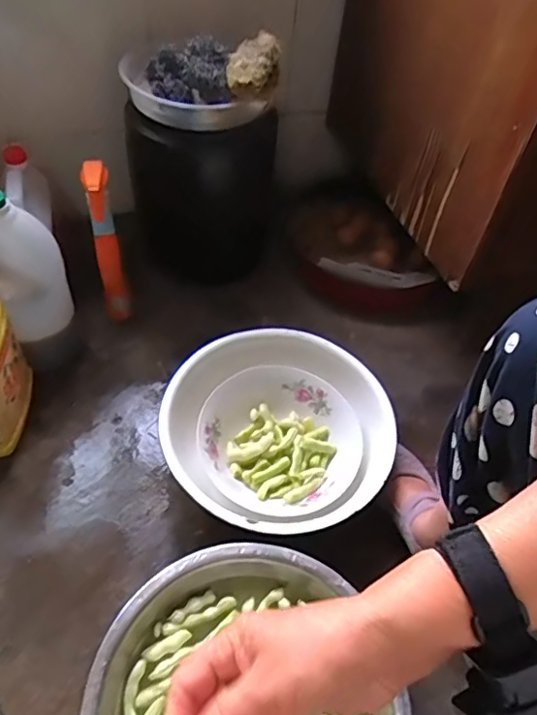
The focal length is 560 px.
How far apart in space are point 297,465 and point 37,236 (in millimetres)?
447

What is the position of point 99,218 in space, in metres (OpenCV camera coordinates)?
(-0.231, -0.190, 0.764)

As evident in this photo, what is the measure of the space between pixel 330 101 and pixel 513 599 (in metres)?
0.99

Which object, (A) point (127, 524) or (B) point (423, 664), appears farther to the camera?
(A) point (127, 524)

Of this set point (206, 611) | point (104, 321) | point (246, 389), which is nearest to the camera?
point (206, 611)

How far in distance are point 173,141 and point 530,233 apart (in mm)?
612

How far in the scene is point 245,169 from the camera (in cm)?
87.1

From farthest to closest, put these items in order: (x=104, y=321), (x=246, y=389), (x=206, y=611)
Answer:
(x=104, y=321)
(x=246, y=389)
(x=206, y=611)

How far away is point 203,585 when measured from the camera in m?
0.63

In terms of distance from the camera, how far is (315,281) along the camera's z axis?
96.4 cm

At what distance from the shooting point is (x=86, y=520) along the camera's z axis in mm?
711

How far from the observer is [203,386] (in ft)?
2.52

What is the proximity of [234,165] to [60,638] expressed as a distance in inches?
26.71

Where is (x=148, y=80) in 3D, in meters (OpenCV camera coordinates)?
(-0.158, -0.365, 0.737)

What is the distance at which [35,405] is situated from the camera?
0.80m

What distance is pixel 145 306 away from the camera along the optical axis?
93.3 centimetres

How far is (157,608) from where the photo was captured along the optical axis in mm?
626

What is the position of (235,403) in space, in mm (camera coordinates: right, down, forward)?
(-47, 65, 789)

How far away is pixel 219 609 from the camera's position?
2.027 ft

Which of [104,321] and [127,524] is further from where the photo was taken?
[104,321]

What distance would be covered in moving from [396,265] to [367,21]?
40.6cm

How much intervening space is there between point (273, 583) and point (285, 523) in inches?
2.71

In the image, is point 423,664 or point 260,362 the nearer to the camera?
point 423,664
